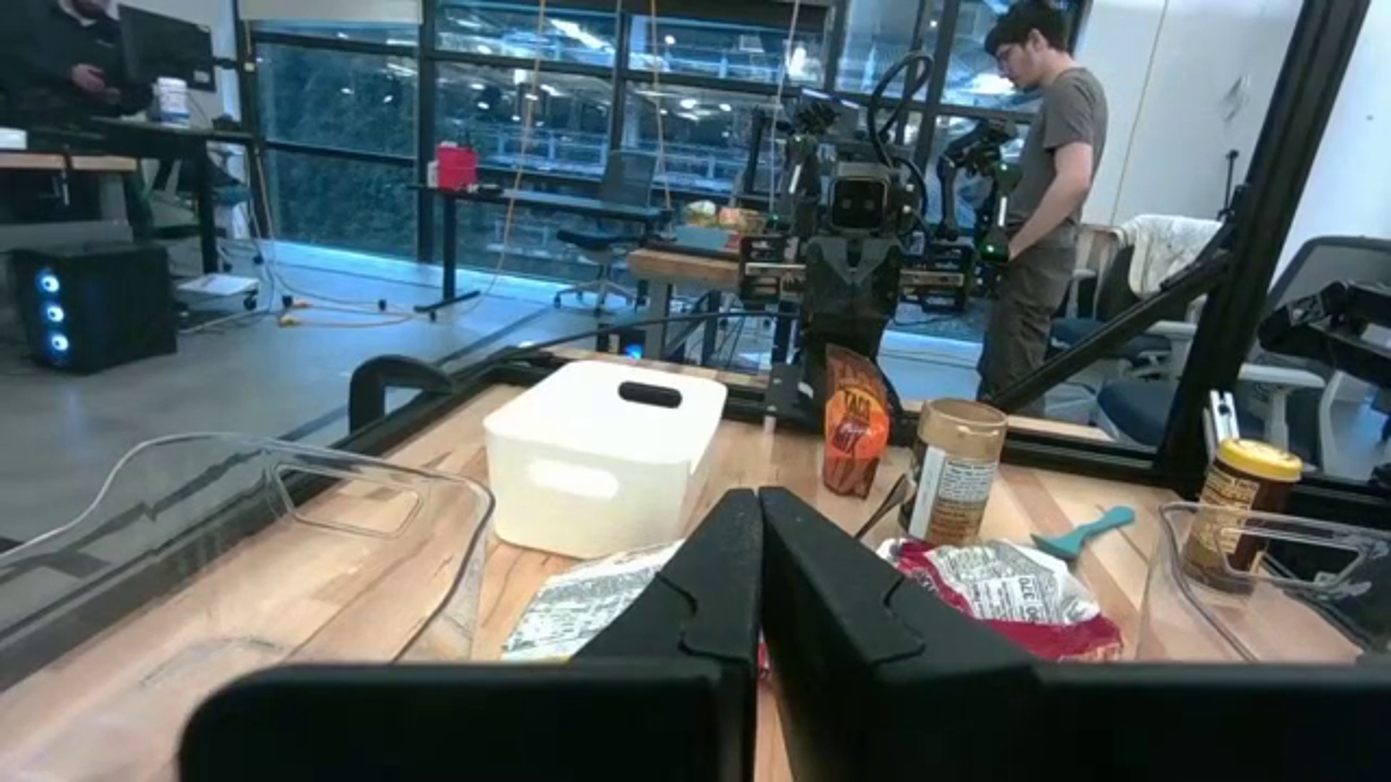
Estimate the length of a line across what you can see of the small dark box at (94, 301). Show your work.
Actual span ≈ 50.7 cm
Edges: (90, 247), (100, 370)
Apparent span = sqrt((100 - 90)^2 + (370 - 247)^2) = 123 px
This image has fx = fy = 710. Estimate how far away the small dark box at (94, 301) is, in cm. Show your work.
Distance = focal length * actual span / apparent span = 710 * 50.7 / 123 = 292.7 cm
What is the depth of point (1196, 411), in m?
0.684
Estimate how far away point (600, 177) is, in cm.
436.2
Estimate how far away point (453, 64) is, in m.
4.317
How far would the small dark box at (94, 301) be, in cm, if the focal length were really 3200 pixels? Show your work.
Distance = focal length * actual span / apparent span = 3200 * 50.7 / 123 = 1319.0 cm
